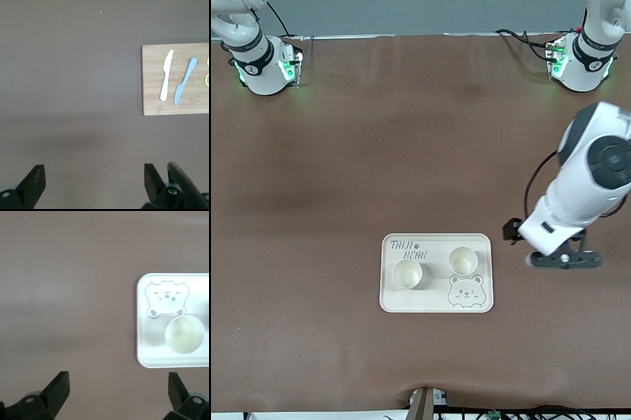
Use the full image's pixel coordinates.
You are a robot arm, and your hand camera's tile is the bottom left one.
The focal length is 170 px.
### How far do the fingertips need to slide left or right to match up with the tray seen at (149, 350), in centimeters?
right: 5.9 cm

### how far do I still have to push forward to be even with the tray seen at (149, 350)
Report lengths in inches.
roughly 9.4 in

